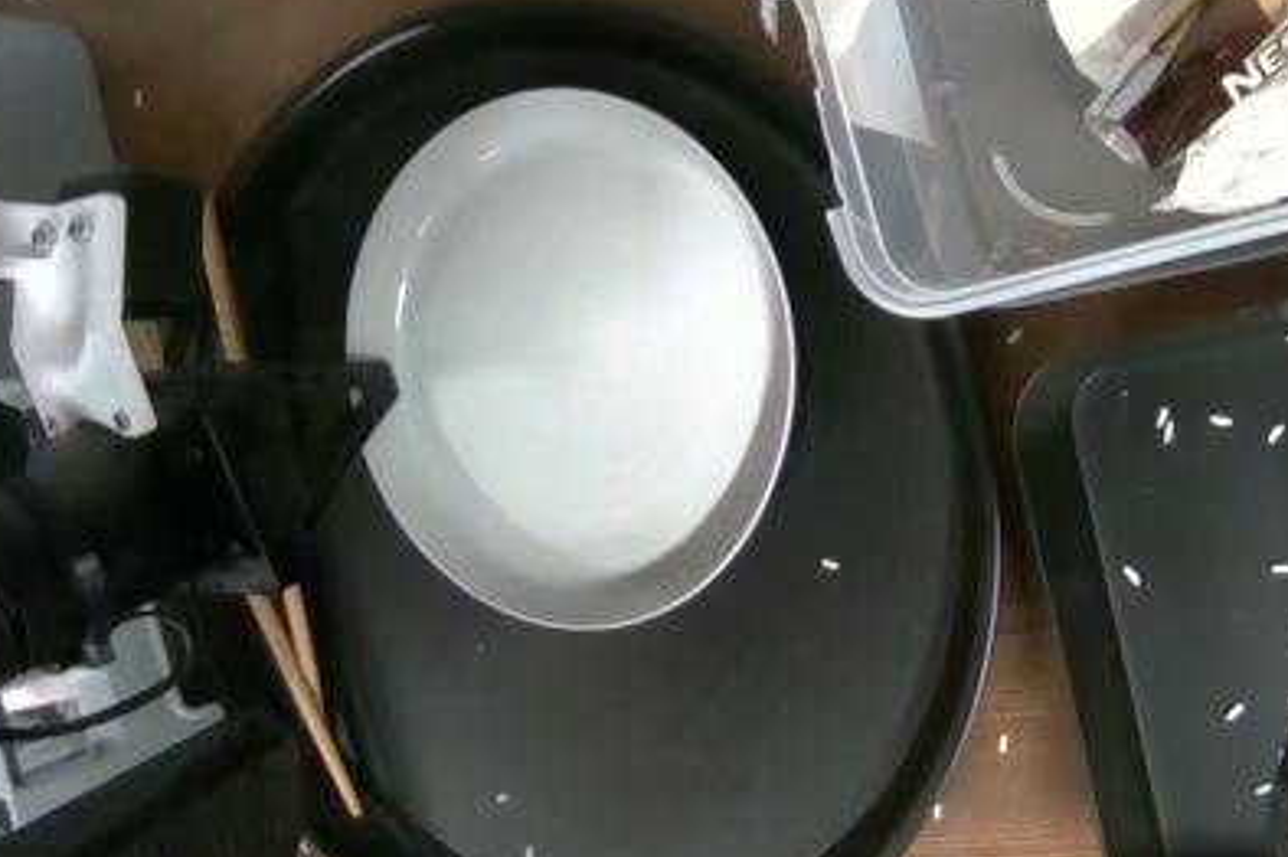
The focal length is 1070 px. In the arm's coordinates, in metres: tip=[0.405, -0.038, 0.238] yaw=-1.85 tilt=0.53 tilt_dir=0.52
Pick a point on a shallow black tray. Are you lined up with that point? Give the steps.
Shallow black tray: pixel (1198, 511)
Spot straight below the gripper: (1096, 455)
Error right in the picture ≈ 0.028 m
Error up in the picture ≈ -0.015 m
Picture right, in the arm's axes = (cos(yaw), sin(yaw)) = (cos(-1.85), sin(-1.85)) = (-0.276, -0.961)
Picture up, in the arm's axes = (-sin(yaw), cos(yaw)) = (0.961, -0.276)
Move = error right × picture right + error up × picture up = 0.028 × (-0.276, -0.961) + (-0.015) × (0.961, -0.276) = (-0.022, -0.023) m
Target = tip + move = (0.405, -0.038) + (-0.022, -0.023) = (0.383, -0.061) m
Distance to move = √((-0.022)² + (-0.023)²) = 0.032 m
Lined up (within 0.02 m)? 0.032 ≥ 0.02, so no
